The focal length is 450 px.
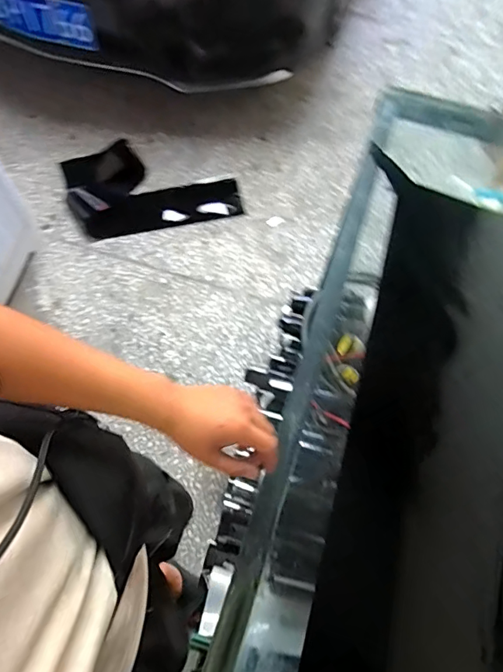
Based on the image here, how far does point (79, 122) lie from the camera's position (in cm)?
176.1

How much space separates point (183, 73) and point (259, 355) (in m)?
1.011

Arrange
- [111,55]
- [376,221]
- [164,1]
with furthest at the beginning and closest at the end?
1. [111,55]
2. [164,1]
3. [376,221]

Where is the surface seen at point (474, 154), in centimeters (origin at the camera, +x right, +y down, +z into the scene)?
(85.9, -69.9, 174.6)

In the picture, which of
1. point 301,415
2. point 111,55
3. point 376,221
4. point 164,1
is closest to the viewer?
point 301,415

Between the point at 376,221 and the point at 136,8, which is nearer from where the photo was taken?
the point at 376,221

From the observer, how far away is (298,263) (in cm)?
160.3

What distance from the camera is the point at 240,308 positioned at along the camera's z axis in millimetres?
1547

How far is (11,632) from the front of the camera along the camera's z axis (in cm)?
28.6

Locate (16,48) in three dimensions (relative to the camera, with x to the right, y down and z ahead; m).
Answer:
(-0.869, -1.061, 1.671)

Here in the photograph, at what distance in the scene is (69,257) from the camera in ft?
5.193

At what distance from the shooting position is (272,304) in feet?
5.080

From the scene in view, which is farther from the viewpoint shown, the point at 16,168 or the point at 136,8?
the point at 16,168

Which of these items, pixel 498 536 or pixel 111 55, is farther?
pixel 111 55

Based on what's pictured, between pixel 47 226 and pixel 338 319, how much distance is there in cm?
140.2

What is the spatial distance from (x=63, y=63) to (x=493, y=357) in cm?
188.8

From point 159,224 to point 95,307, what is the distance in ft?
1.234

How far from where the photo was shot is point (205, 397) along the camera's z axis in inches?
18.00

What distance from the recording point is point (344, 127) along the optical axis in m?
1.779

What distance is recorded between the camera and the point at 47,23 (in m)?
1.501

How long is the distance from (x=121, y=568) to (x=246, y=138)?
5.382 feet

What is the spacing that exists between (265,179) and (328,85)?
20.14 inches

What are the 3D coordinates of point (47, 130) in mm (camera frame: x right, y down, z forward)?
(-802, -807, 1780)
